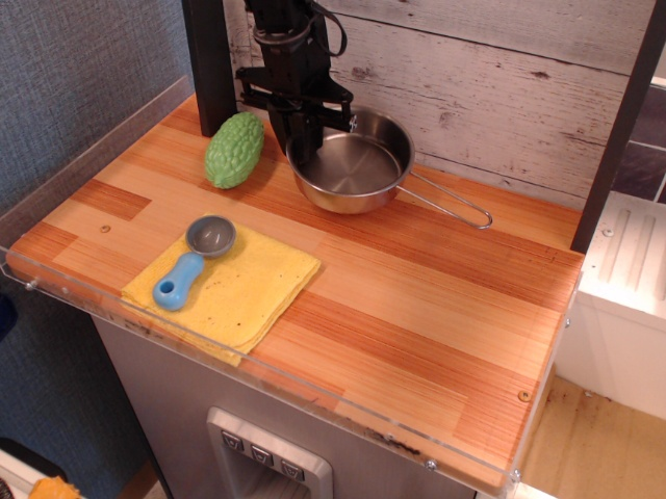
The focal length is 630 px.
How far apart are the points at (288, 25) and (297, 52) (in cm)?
2.1
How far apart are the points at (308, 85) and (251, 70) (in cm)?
5.5
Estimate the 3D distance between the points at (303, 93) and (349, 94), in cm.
3.4
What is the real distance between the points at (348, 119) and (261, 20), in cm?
9.2
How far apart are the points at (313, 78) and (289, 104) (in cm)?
2.9
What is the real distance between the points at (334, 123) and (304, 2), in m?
0.089
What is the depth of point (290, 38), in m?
0.427
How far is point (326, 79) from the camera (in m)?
0.470
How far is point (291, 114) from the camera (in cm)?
49.0
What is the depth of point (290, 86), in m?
0.460
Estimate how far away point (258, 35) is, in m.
0.435
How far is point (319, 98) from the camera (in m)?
0.456
